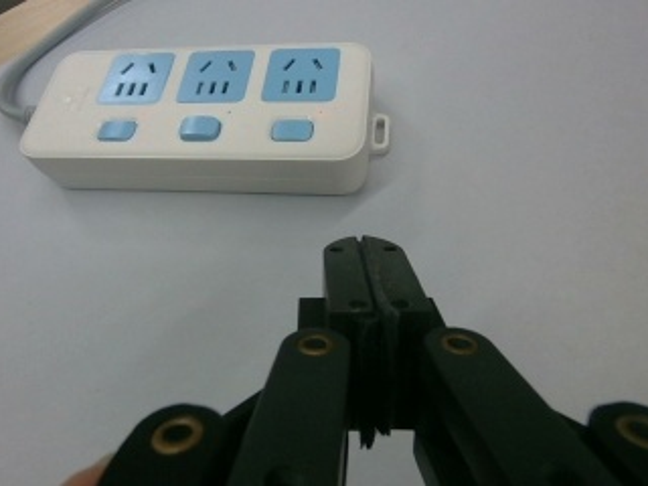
Actual length of the power strip at (244, 118), please. Measure in m.
Answer:
0.174m
Depth to the power strip at (244, 118), please. Measure in m.
Answer:
0.196m
Would the power strip at (244, 118) go between two walls 0.15m apart?
Answer:
yes
Please give distance of the power strip at (244, 118) from the blue button at (199, 126). Measure in m.
Answer:
0.020m
